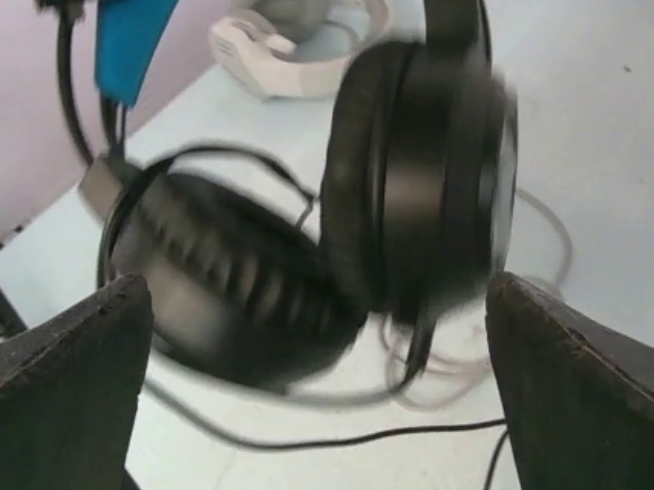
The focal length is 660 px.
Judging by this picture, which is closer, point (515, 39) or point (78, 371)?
point (78, 371)

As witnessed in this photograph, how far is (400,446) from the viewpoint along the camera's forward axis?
0.49 metres

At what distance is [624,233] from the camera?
20.63 inches

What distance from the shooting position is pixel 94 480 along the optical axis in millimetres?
112

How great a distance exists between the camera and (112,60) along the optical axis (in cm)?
28.5

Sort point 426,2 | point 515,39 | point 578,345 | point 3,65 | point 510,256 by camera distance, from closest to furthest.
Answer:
point 578,345 → point 426,2 → point 510,256 → point 515,39 → point 3,65

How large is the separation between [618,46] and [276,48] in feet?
1.11

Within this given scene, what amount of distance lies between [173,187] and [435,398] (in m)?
0.32

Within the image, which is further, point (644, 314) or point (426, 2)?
point (644, 314)

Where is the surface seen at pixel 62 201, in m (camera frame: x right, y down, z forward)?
(-0.314, -0.052, 0.774)

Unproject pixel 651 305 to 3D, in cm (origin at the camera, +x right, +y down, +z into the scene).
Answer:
(23.7, 4.4, 48.5)

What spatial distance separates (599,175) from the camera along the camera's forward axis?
1.842 ft

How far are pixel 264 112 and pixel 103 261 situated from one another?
0.51 meters

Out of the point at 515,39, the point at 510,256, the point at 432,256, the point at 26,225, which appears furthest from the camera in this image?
the point at 26,225

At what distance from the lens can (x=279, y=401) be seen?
0.55 meters

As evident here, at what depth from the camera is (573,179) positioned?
22.32 inches

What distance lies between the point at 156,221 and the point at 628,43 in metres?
0.56

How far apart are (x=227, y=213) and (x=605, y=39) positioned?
54.7 cm

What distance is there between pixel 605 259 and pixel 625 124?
142mm

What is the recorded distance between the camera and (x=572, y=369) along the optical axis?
0.10m

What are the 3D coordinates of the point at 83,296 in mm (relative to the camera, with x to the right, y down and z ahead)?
(-249, 52, 674)

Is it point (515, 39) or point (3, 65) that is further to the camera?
point (3, 65)

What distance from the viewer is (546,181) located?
57.5cm
